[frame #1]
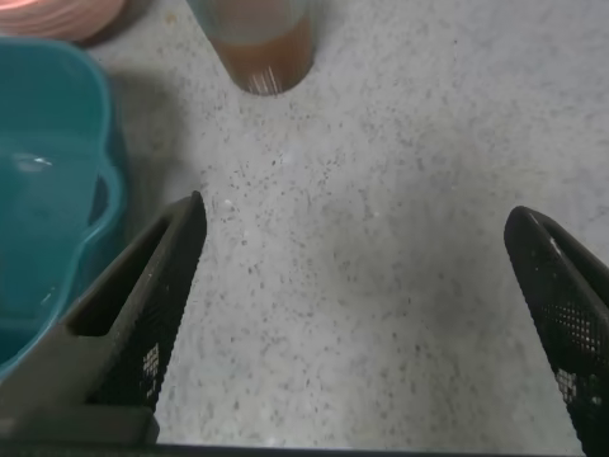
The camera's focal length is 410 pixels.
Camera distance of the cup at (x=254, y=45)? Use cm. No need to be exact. 27
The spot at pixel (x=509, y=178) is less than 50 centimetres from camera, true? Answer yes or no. yes
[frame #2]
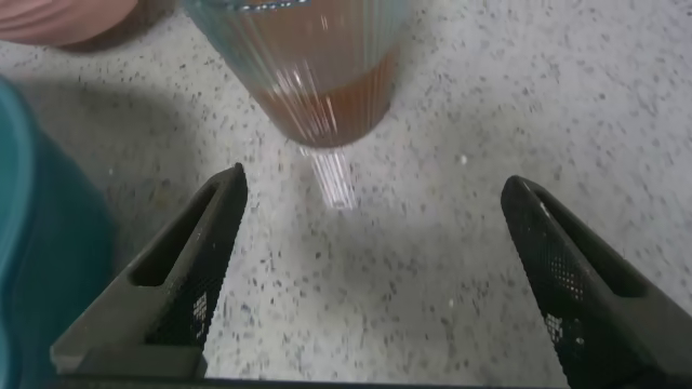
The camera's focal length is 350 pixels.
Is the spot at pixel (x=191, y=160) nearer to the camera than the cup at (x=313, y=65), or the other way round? cup at (x=313, y=65)
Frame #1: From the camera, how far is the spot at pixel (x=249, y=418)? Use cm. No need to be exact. 26
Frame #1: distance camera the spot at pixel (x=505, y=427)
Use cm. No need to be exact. 24
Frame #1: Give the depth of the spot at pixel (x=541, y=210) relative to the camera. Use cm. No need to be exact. 27
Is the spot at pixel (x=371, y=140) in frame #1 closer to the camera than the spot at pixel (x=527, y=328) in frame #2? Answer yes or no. no
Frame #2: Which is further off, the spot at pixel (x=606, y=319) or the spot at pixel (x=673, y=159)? spot at pixel (x=673, y=159)
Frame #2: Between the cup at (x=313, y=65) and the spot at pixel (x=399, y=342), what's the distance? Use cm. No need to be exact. 13
